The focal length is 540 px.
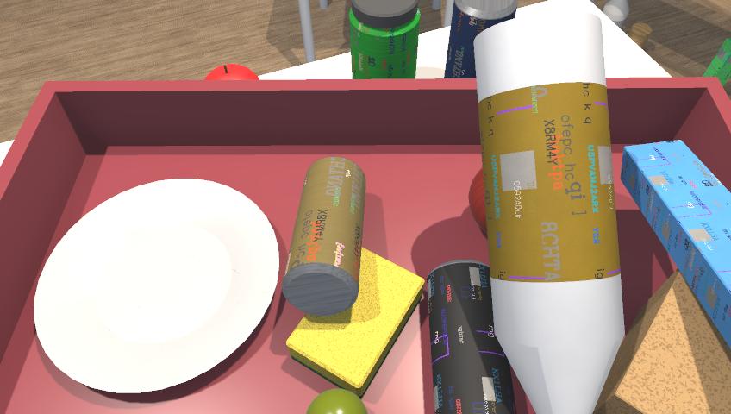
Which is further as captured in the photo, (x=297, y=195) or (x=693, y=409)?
(x=297, y=195)

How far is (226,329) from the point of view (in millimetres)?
408

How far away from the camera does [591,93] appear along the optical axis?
0.994 feet

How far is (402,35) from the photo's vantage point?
1.592ft

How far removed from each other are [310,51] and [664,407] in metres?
1.348

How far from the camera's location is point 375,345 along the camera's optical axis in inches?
15.04

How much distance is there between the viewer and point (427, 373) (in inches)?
15.70

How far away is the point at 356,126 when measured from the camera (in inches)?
20.08

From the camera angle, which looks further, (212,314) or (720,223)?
(212,314)

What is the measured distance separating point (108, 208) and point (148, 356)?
0.146 metres

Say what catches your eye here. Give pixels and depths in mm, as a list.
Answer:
- sponge [360,327]: 390 mm
- plate [156,285]: 440 mm
- can [327,239]: 374 mm

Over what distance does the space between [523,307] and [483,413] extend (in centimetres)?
7.5

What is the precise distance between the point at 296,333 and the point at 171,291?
12.1cm

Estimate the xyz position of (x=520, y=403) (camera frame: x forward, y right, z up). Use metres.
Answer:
(0.385, 0.111, -0.140)

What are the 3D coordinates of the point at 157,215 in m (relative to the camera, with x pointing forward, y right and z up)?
(0.476, -0.184, -0.007)

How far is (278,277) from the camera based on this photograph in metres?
0.448

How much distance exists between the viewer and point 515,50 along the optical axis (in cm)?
30.6

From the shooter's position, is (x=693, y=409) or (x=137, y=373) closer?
(x=693, y=409)
